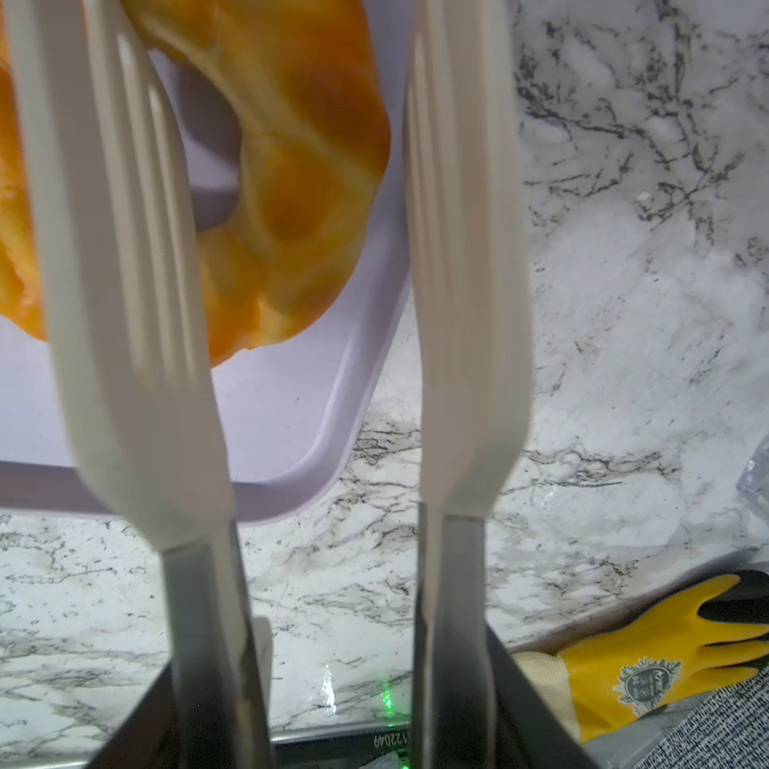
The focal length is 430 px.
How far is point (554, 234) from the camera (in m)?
0.145
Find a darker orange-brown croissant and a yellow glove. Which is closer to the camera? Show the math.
Darker orange-brown croissant: pixel (284, 54), depth ≈ 8.4 cm
Yellow glove: pixel (673, 655), depth ≈ 26.3 cm
Depths: 8.4 < 26.3
Closer to the camera: darker orange-brown croissant
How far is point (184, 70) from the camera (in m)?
0.102
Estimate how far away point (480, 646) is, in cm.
6.1
